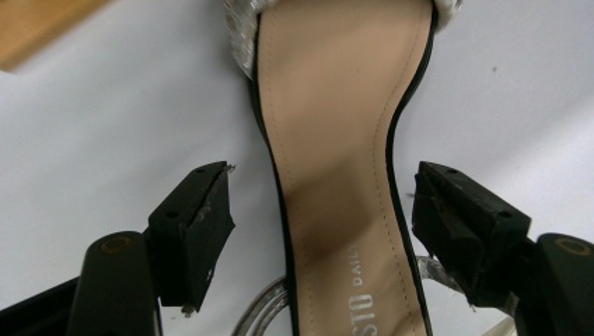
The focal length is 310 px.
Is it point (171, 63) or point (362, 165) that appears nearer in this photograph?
point (362, 165)

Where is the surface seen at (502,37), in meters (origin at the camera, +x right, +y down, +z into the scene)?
(0.106, -0.068, 0.156)

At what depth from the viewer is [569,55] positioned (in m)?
0.159

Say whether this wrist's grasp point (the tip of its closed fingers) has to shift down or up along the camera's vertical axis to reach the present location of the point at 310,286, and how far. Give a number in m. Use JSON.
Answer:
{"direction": "down", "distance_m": 0.037}

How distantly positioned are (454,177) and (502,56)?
111 millimetres

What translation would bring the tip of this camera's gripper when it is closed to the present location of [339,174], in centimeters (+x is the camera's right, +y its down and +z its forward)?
(0.8, -0.5, 1.1)

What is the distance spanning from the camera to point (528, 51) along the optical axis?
15.7 cm

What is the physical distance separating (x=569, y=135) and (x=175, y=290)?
0.664ft

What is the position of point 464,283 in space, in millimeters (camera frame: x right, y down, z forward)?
(42, 29, 75)

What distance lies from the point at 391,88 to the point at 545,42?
9.4cm

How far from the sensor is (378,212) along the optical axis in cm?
12.1

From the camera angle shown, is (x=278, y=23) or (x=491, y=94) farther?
(x=491, y=94)

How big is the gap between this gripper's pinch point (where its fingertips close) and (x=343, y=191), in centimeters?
1.4

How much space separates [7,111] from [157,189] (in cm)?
7.8

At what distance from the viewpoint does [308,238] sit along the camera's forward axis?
11.9cm

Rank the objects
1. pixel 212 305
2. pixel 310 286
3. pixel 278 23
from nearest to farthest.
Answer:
pixel 310 286, pixel 278 23, pixel 212 305

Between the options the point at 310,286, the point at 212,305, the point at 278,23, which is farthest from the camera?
the point at 212,305

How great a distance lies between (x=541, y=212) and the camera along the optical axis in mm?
164

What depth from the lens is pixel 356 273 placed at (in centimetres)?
11.5

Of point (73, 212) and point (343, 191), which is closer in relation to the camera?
point (343, 191)

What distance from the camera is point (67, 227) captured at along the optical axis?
149mm

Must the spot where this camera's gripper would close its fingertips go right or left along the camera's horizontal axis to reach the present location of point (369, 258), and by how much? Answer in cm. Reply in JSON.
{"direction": "right", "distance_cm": 1.8}

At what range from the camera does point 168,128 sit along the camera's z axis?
149 mm

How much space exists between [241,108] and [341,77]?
50mm

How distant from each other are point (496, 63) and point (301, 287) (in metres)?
0.148

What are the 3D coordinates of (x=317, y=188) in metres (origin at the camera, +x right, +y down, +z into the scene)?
(0.008, 0.008, 0.124)

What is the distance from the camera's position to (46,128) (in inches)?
5.71
